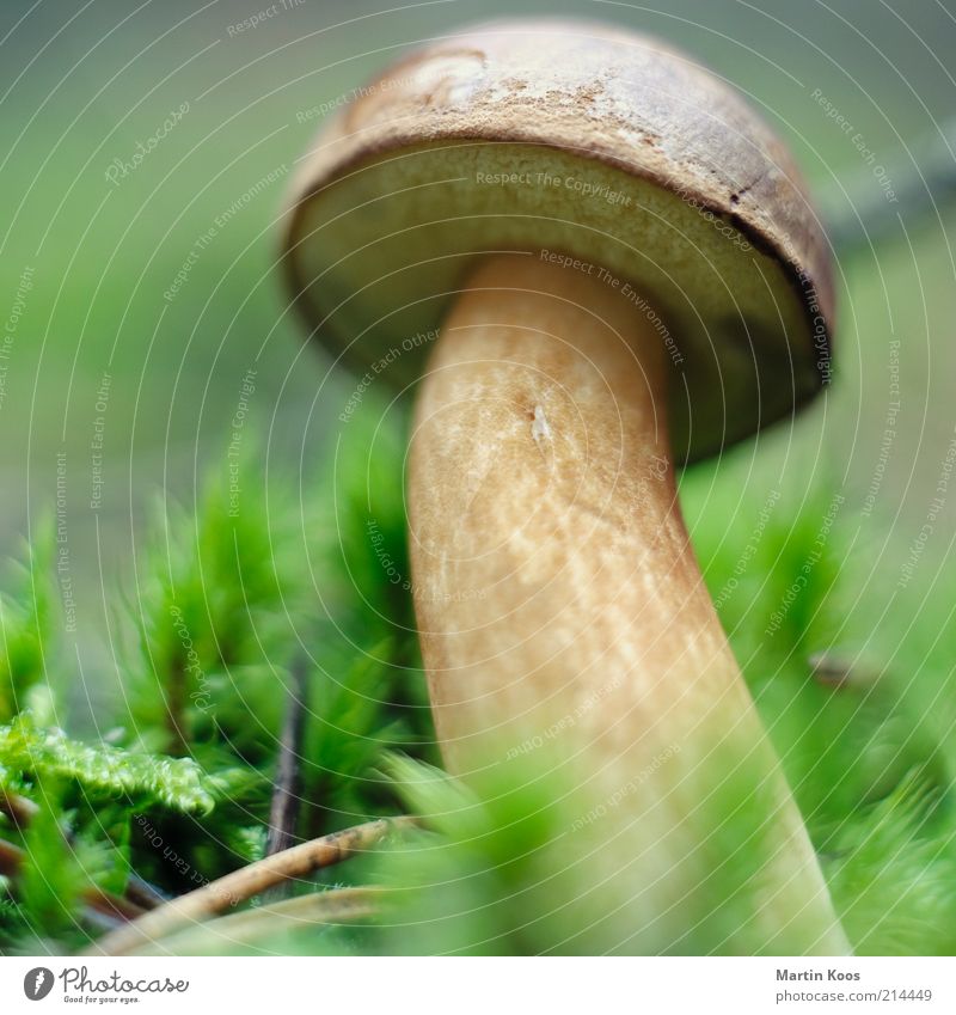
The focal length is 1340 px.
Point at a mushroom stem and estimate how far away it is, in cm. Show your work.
Pixel: (590, 598)
Endpoints: (471, 277), (729, 947)
Size in pixels = sqrt((729 - 471)**2 + (947 - 277)**2) = 718 px
Physical size ~ 6.8 cm
Depth = focal length * physical size / size in pixels = 1340 * 6.8 / 718 = 12.7 cm
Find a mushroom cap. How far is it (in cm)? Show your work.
Pixel: (570, 202)
Endpoints: (312, 150), (828, 274)
Size in pixels = sqrt((828 - 312)**2 + (274 - 150)**2) = 531 px
Physical size ~ 5.2 cm
Depth = focal length * physical size / size in pixels = 1340 * 5.2 / 531 = 13.1 cm
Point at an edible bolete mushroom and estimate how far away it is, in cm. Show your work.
Pixel: (580, 408)
Endpoints: (501, 28), (723, 946)
Size in pixels = sqrt((723 - 501)**2 + (946 - 28)**2) = 944 px
Physical size ~ 9.1 cm
Depth = focal length * physical size / size in pixels = 1340 * 9.1 / 944 = 12.9 cm
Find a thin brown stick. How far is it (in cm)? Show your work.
Pixel: (245, 885)
Endpoints: (90, 952), (410, 818)
Size in pixels = sqrt((410 - 90)**2 + (952 - 818)**2) = 347 px
Physical size ~ 3.0 cm
Depth = focal length * physical size / size in pixels = 1340 * 3.0 / 347 = 11.6 cm
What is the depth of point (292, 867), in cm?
11.8
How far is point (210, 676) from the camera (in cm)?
13.9
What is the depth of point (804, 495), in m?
0.165
